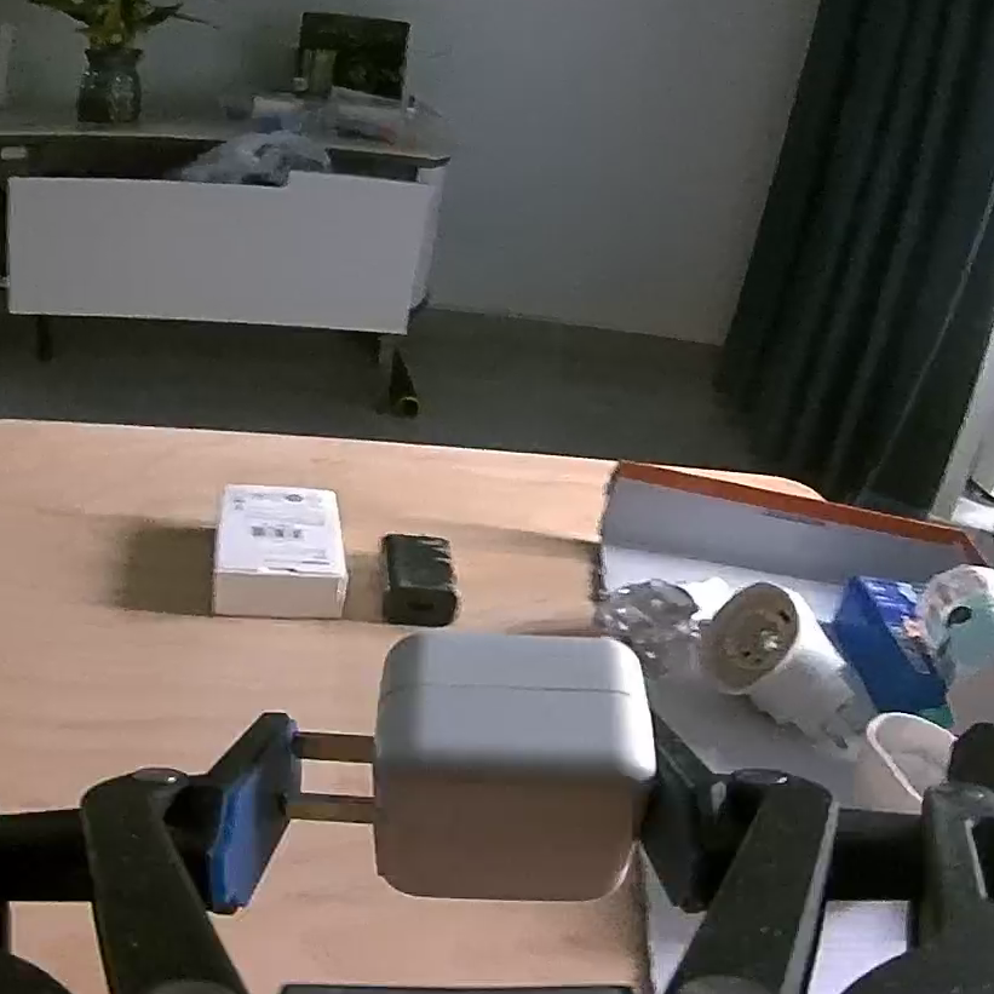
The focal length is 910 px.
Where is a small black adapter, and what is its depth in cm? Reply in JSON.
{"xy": [415, 573], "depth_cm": 40.6}
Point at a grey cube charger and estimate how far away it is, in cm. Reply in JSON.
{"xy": [510, 760], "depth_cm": 11.6}
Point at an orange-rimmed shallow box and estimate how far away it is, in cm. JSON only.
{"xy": [780, 526], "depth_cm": 48.4}
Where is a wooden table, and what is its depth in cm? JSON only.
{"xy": [29, 668], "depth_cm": 33.6}
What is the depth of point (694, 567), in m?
0.484
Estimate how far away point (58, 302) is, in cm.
115.3
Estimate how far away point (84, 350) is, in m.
1.474
